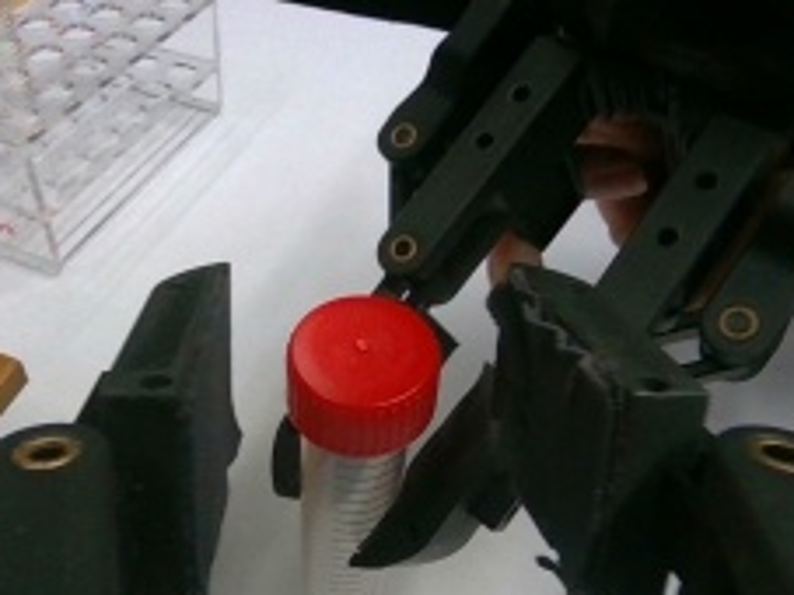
the red cap at [362, 348] z distance from camera	10.2 centimetres
the red cap at [362, 348] grasp width	1.9 centimetres
